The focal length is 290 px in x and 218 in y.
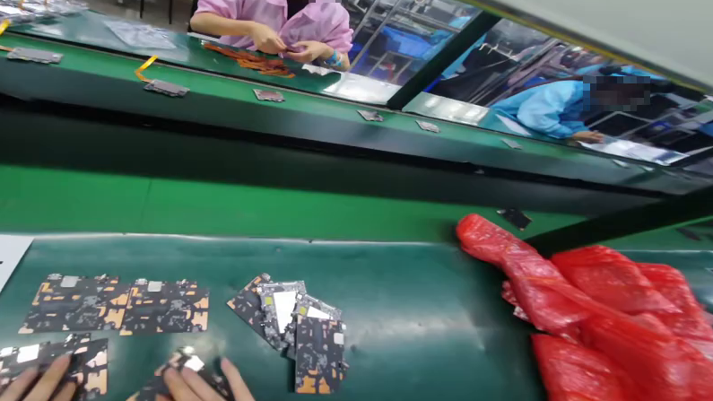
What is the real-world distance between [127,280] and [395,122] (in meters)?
0.998

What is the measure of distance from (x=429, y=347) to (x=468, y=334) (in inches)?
3.74

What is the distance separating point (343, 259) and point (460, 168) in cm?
63.9

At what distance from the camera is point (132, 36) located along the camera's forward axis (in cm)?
59.7

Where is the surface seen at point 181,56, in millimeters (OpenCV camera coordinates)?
(-489, -556, 665)

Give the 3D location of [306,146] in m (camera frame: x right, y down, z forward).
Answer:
(-0.114, -0.168, 0.662)

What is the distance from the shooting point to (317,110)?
847 mm

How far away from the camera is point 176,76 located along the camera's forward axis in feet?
1.959

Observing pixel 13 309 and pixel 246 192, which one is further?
pixel 246 192

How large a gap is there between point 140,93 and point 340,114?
1.943 feet

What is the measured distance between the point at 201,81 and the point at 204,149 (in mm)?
324

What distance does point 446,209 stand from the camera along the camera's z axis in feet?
2.600

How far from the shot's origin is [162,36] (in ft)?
2.274

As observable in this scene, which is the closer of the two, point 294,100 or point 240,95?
point 240,95

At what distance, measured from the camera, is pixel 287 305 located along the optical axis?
40.2 cm

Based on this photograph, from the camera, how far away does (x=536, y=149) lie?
1.596 m

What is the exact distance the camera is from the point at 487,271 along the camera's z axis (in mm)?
717

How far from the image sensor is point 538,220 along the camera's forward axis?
1000 mm

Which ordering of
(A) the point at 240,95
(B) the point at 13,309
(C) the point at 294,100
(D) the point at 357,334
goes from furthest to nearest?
(C) the point at 294,100, (A) the point at 240,95, (D) the point at 357,334, (B) the point at 13,309

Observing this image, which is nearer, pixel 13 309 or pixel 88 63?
pixel 13 309

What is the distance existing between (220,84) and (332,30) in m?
0.589

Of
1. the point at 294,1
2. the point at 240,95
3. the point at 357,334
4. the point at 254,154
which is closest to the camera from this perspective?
the point at 357,334

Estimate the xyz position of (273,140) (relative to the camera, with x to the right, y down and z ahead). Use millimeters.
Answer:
(-181, -179, 617)
